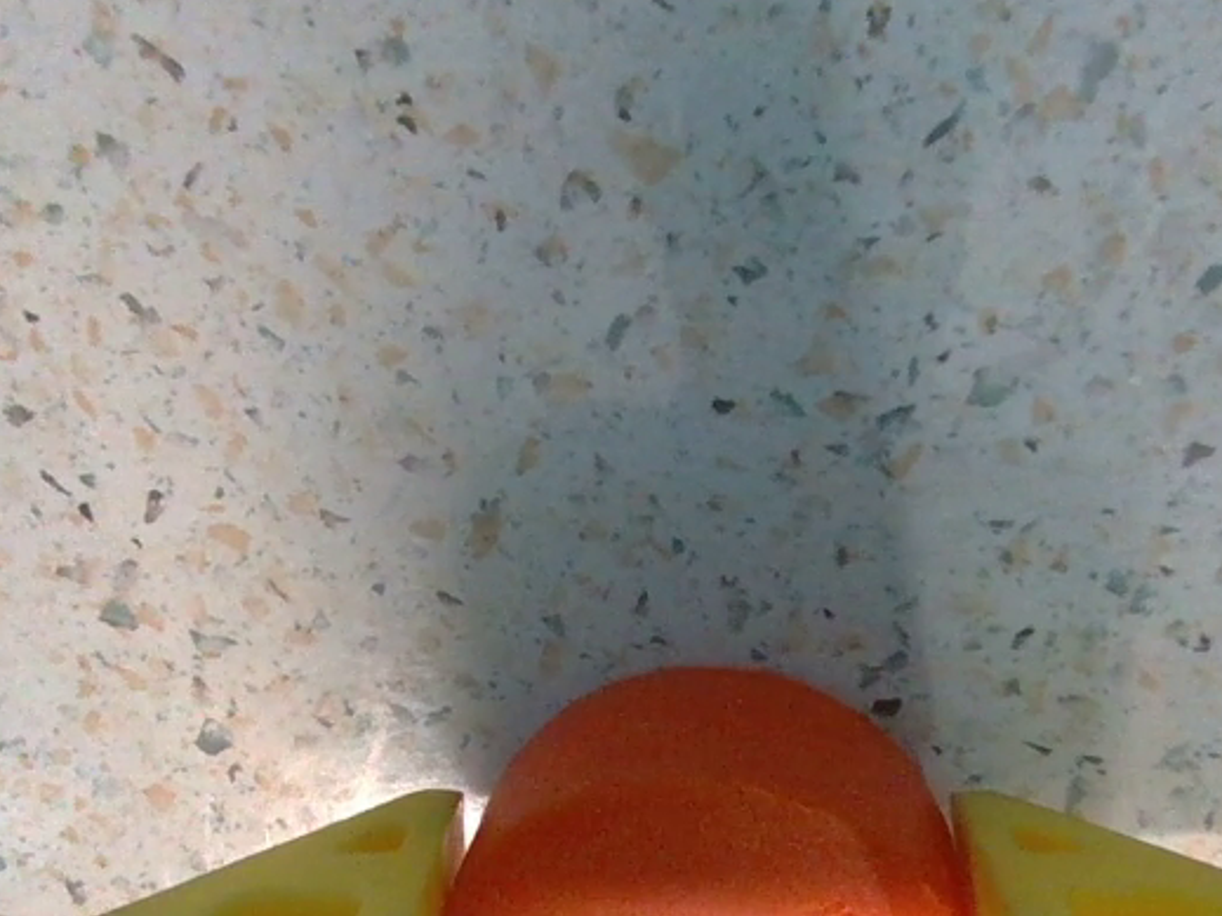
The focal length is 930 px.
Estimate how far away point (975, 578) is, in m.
0.09
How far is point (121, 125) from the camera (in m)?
0.08
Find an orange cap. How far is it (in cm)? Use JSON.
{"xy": [712, 867], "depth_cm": 7.7}
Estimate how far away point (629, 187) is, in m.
0.08
